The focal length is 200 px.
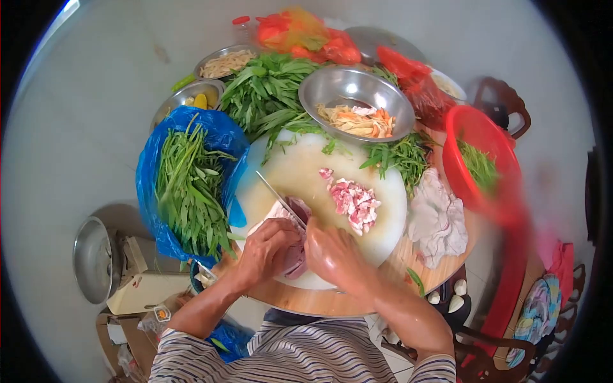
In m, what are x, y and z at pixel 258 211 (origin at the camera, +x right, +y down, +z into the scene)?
(-0.095, 0.037, 0.442)

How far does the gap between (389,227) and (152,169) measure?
571 millimetres

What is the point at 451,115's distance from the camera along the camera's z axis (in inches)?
15.22

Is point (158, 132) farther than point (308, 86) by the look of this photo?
No

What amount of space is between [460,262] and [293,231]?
47.9 cm

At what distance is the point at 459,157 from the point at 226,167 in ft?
1.888

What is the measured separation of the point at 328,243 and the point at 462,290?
32.62 inches

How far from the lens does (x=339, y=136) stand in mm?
458

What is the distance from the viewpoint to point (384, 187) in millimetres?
434

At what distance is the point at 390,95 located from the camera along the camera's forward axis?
1.545ft

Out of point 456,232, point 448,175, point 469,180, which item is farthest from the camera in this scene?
point 448,175

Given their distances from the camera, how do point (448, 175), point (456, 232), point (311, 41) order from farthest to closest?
point (311, 41) > point (448, 175) > point (456, 232)

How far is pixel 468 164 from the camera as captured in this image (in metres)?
0.377

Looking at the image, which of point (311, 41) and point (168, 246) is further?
point (311, 41)

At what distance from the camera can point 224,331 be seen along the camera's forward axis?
0.846 meters

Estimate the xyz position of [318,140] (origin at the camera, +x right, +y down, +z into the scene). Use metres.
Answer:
(0.047, -0.142, 0.493)

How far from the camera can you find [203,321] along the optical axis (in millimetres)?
297

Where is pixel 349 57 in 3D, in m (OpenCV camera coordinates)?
(0.197, -0.547, 0.623)

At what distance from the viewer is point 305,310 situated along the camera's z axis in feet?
1.251

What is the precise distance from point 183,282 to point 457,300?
142.0 cm

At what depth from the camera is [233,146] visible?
44.4cm

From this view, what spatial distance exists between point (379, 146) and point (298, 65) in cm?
31.2
